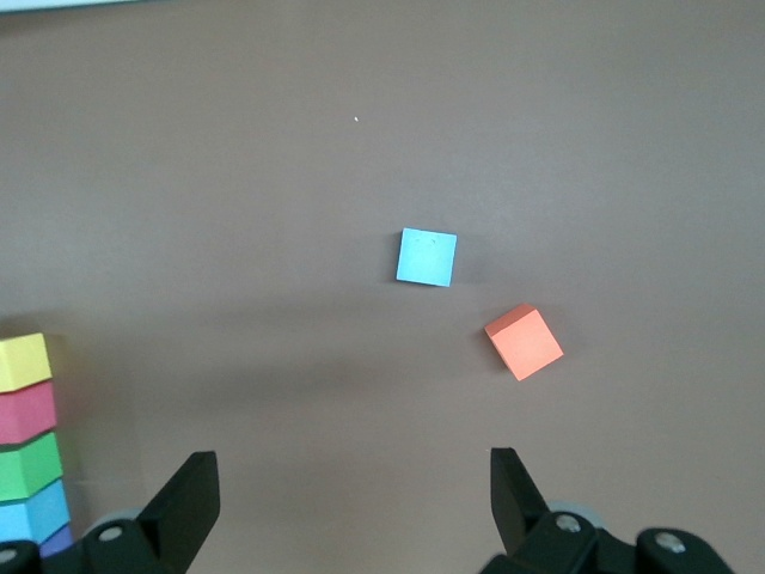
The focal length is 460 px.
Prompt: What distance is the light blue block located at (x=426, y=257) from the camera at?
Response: Approx. 0.525 m.

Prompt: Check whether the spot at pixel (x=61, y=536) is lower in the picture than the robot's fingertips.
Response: Yes.

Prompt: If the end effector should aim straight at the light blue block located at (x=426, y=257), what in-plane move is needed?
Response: 0.060 m right, 0.053 m up.

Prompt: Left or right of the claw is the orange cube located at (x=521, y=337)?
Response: Right.

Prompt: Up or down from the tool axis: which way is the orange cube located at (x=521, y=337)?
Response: Down.

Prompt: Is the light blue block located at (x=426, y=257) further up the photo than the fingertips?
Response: Yes.

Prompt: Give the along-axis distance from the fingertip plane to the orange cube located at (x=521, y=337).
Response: Approx. 0.361 m.

